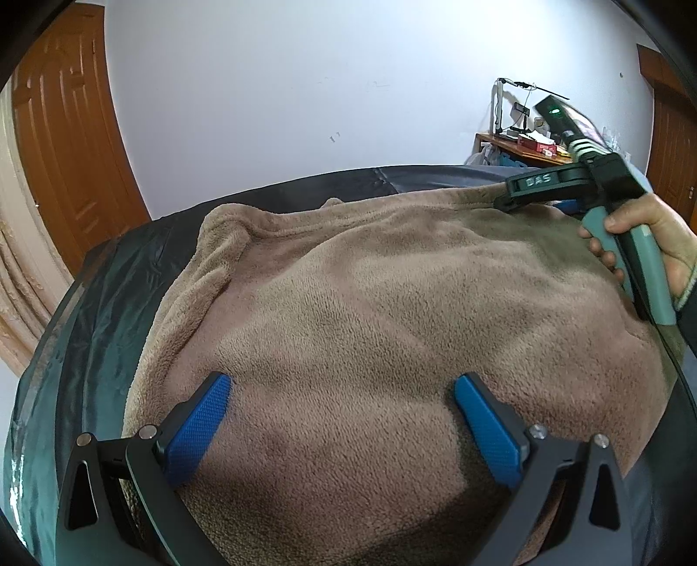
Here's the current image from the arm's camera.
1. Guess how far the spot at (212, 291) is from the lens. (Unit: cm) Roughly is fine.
16 cm
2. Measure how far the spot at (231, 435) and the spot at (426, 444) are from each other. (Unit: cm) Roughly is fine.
8 cm
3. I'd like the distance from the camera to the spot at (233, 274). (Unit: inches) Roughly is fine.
7 in
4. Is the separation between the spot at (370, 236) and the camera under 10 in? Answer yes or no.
yes
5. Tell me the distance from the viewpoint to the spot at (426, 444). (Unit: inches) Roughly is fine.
3 in
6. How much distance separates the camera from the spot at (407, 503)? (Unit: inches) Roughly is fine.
3 in
